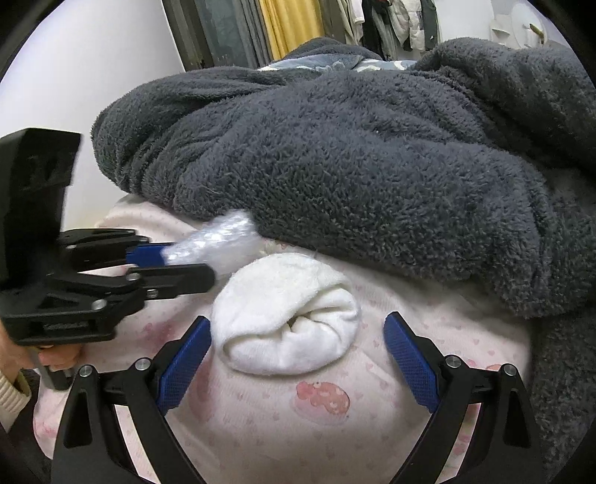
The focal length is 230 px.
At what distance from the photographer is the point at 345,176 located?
0.342ft

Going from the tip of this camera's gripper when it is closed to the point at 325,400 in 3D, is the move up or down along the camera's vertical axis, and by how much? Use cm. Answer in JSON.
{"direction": "down", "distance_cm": 3.3}

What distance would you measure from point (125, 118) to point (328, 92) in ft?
0.767

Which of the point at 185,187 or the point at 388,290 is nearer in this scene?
the point at 388,290

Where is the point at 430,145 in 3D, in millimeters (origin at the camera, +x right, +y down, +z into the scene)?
(73, -58, 100)

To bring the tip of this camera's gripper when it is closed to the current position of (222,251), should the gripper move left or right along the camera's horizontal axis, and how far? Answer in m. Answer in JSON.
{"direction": "left", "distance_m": 0.046}

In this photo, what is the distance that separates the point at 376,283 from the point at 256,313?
0.071m

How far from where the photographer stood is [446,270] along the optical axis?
95 millimetres

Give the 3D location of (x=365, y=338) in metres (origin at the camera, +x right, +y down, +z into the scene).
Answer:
(0.035, 0.044, 0.106)

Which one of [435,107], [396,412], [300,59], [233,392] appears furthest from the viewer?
[300,59]

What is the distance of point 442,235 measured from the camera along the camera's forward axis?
0.293ft

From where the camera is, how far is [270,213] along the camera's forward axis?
0.462ft

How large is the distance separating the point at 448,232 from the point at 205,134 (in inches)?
8.74

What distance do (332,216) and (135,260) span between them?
0.134 metres

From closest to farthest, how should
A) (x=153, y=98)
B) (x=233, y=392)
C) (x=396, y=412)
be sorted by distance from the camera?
1. (x=396, y=412)
2. (x=233, y=392)
3. (x=153, y=98)

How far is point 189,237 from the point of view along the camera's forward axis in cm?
13.7

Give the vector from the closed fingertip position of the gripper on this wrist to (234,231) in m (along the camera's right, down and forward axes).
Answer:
(-0.038, -0.048, 0.004)

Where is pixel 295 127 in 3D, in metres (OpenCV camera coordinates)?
(-0.001, -0.073, 0.122)

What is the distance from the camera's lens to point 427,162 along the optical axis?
3.70 inches

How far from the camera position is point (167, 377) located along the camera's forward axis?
0.064m

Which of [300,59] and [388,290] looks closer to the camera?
[388,290]

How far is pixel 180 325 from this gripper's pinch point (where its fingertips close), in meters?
0.080

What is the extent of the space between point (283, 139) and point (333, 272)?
8.0 centimetres

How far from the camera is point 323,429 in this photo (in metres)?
0.080

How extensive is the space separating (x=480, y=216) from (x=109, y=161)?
376mm

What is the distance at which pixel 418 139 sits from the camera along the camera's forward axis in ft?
0.350

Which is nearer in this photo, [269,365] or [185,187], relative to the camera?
[269,365]
